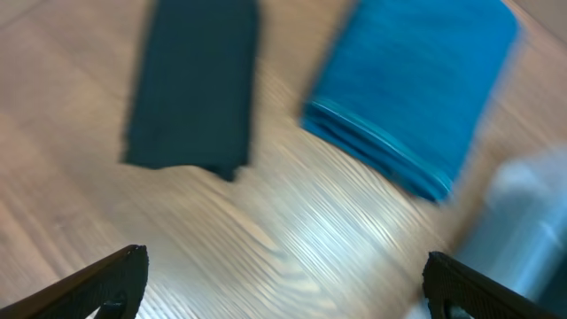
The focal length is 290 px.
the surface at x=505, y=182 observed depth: 39.9 cm
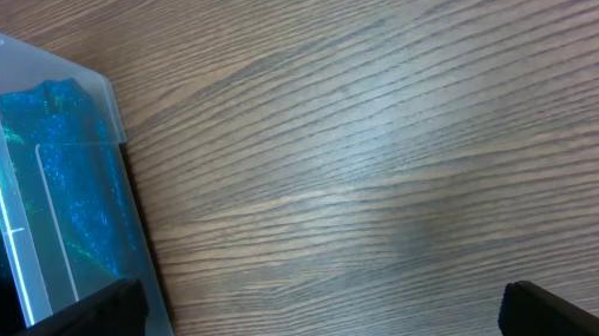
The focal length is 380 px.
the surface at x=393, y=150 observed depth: 30.3 cm
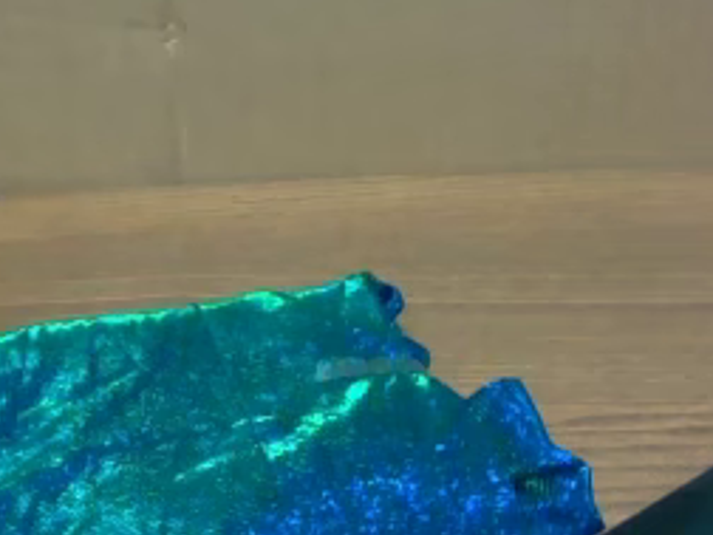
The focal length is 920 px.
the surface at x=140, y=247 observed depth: 55.2 cm
